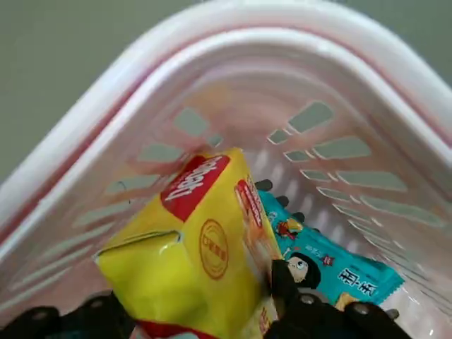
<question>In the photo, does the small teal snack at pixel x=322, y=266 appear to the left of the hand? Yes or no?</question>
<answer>no</answer>
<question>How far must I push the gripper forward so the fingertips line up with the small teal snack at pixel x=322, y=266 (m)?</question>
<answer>Roughly 0.024 m.</answer>
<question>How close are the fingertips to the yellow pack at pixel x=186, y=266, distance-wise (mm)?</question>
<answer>I estimate 71 mm.</answer>
